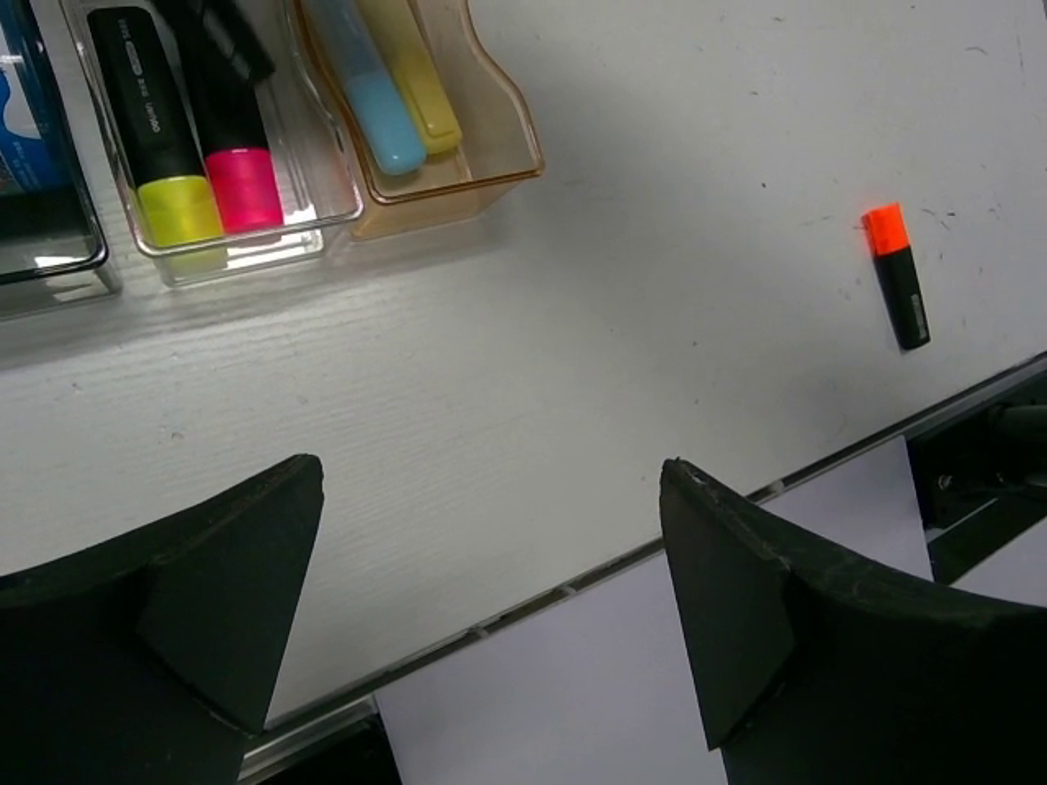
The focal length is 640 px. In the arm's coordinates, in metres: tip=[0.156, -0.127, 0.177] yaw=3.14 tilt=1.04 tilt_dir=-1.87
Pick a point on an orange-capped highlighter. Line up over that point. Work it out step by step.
Orange-capped highlighter: at (885, 224)
Where the gripper would land: (341, 460)
Gap right in the picture ≈ 0.371 m
Gap up in the picture ≈ 0.165 m
Picture right, in the arm's axes = (cos(yaw), sin(yaw)) = (cos(3.14), sin(3.14)) = (-1.000, 0.002)
Picture up, in the arm's axes = (-sin(yaw), cos(yaw)) = (-0.002, -1.000)
Move = gap right × picture right + gap up × picture up = 0.371 × (-1.000, 0.002) + 0.165 × (-0.002, -1.000) = (-0.371, -0.164) m
New position = tip + move = (0.156, -0.127) + (-0.371, -0.164) = (-0.215, -0.291) m
Distance to move = √((-0.371)² + (-0.164)²) = 0.406 m
Lined up before moving (within 0.02 m)? 0.406 ≥ 0.02, so no
